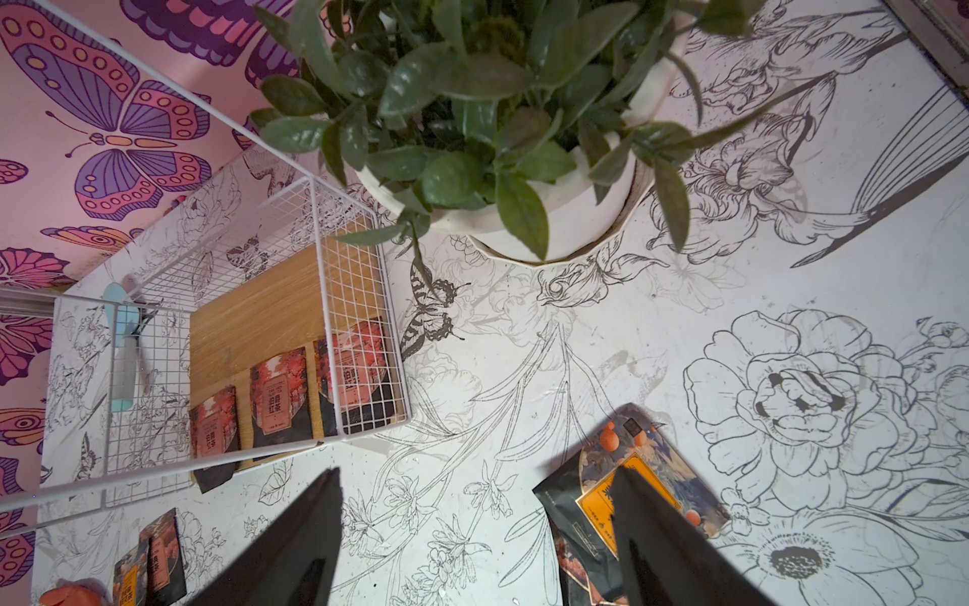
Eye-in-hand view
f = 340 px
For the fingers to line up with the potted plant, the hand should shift 0.3 cm to the right.
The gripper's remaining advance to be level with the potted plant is 4.9 cm.
